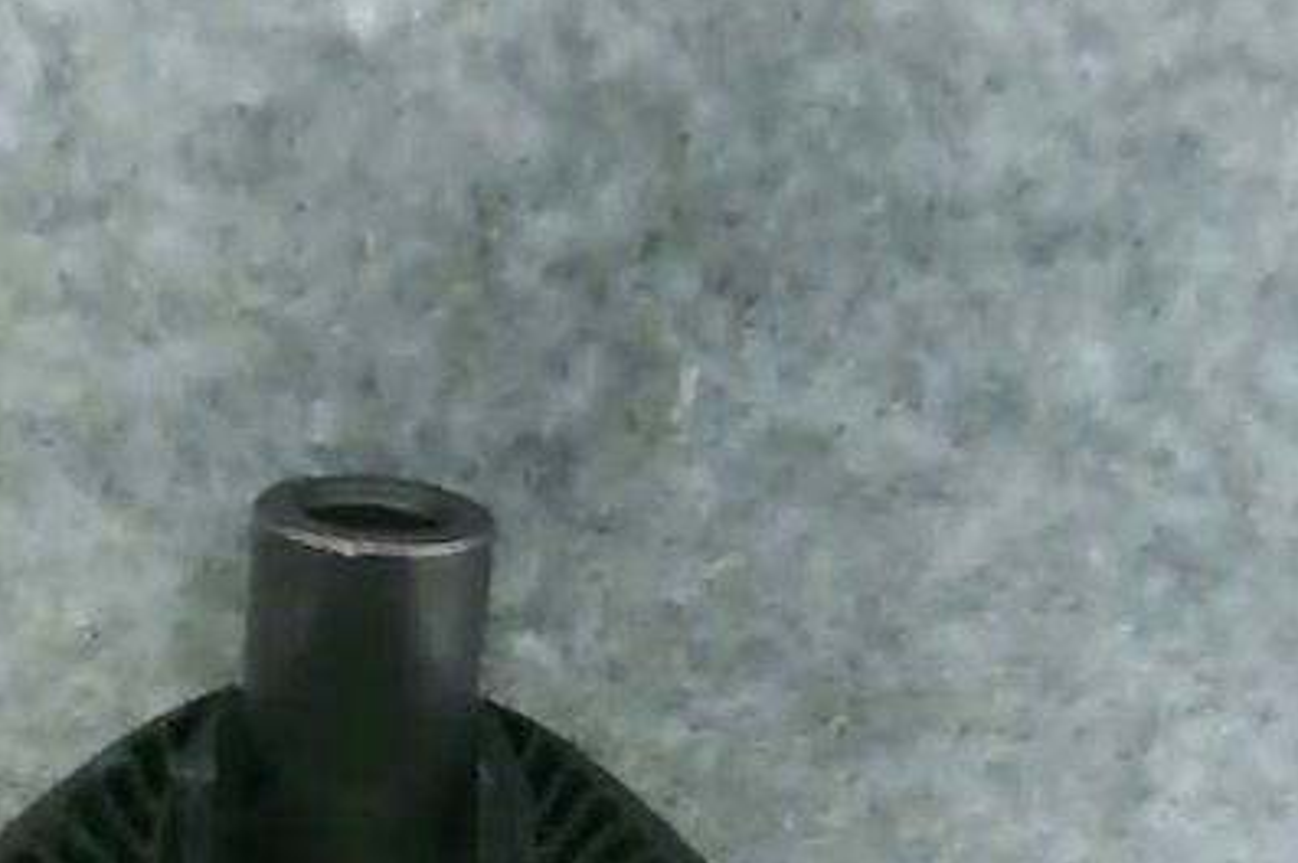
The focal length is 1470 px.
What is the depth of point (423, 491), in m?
0.124
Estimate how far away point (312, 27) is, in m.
0.126
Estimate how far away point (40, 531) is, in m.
0.130
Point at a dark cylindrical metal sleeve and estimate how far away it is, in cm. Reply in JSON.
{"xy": [367, 567], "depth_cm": 10.9}
